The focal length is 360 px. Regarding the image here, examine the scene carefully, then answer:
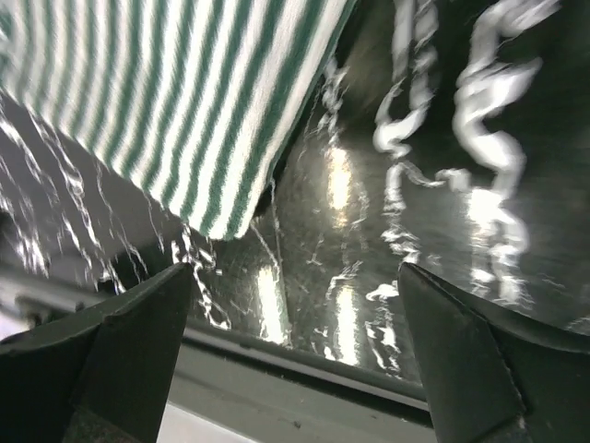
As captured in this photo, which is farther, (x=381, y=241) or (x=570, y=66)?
(x=381, y=241)

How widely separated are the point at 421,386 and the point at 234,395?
0.656 ft

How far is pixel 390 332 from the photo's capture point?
0.803 ft

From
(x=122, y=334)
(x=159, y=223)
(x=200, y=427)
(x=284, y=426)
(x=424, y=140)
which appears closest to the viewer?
(x=122, y=334)

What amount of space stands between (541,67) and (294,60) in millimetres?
103

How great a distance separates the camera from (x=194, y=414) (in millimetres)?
430

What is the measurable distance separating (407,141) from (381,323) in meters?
0.13

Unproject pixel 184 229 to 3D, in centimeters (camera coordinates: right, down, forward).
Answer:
(-9.0, 0.3, 28.6)

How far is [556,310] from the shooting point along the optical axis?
0.19 metres

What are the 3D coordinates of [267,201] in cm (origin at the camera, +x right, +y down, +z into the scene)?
(-2.0, -1.6, 23.7)

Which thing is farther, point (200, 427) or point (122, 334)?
point (200, 427)

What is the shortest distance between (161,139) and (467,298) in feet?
0.63

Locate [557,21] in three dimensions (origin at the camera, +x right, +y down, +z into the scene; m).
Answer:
(0.099, -0.078, 0.137)

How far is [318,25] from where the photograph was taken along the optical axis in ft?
0.51

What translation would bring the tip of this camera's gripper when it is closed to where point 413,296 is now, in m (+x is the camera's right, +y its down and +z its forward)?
(0.044, 0.007, -0.016)

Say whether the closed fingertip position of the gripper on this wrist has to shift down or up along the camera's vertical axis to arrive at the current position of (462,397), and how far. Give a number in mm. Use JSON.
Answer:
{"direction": "down", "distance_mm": 26}

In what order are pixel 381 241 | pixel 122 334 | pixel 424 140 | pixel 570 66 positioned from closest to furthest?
pixel 122 334 → pixel 570 66 → pixel 424 140 → pixel 381 241

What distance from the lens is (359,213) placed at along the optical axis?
21.2 centimetres

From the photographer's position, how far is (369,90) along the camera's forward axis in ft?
0.58

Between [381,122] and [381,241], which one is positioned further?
[381,241]

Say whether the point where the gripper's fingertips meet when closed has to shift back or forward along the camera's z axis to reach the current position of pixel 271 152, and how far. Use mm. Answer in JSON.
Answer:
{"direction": "forward", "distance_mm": 46}

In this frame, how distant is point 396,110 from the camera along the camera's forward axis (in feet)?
0.58

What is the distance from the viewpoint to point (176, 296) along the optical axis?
0.13m

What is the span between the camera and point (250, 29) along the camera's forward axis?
0.16 metres

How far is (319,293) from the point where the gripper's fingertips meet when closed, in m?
0.11

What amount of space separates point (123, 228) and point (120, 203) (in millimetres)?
26

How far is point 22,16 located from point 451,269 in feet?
0.99
